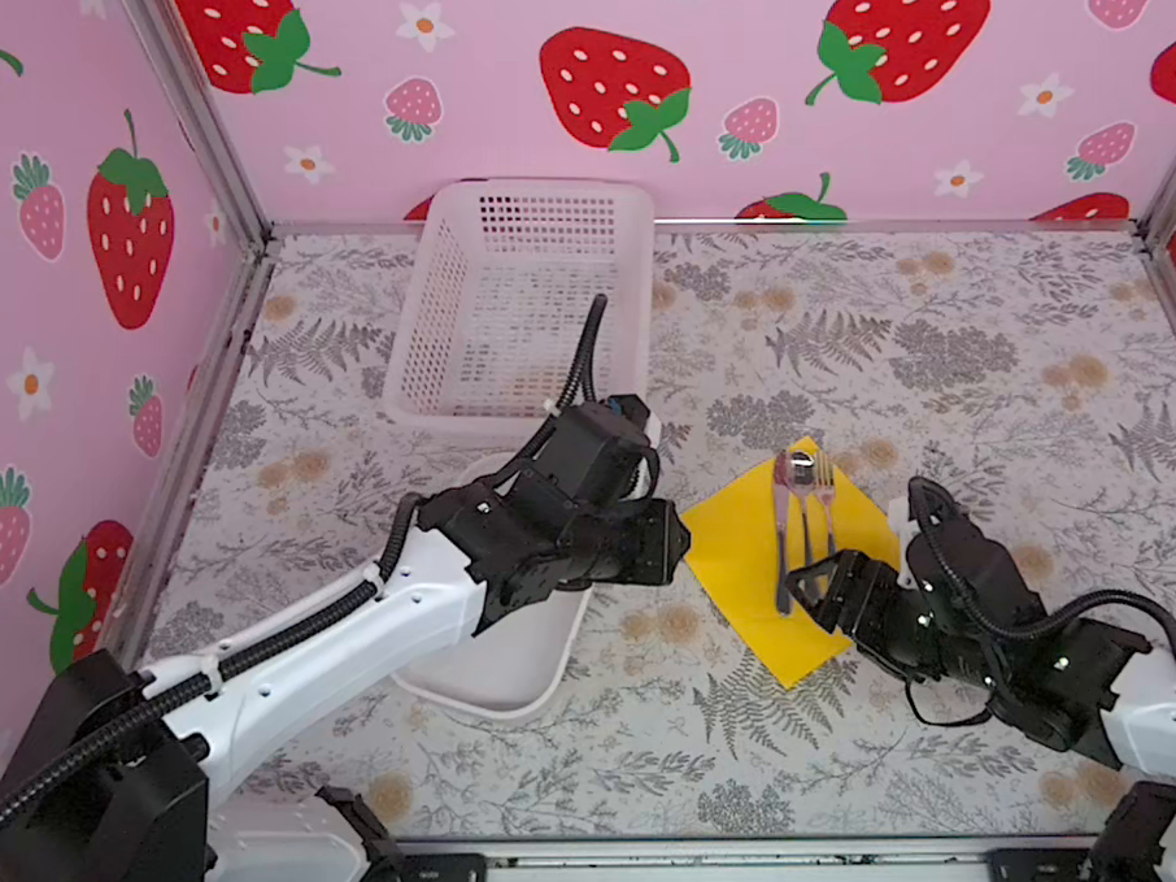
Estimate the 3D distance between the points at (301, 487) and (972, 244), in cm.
86.2
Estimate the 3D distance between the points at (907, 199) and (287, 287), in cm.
80.6
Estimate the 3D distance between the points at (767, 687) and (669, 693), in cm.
9.1
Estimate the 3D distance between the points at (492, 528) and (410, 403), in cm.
43.6
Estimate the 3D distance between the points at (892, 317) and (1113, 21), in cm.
41.0
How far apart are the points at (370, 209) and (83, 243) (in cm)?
39.2
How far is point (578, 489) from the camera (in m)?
0.629
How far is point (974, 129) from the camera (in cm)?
118.4
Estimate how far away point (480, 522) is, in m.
0.597
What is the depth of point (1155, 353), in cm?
111.9
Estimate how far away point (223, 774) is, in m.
0.442
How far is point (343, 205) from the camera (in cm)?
125.2
